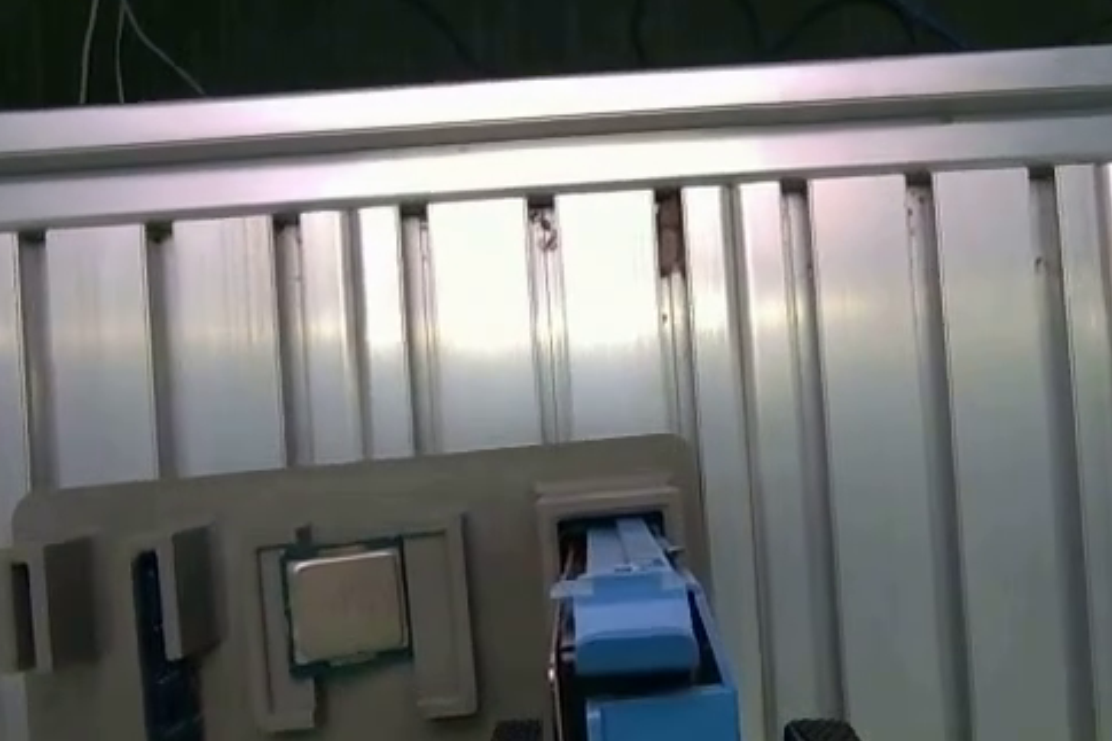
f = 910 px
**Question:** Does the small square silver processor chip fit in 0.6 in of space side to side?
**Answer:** No.

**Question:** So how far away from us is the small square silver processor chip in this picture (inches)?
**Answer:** Roughly 10.4 in.

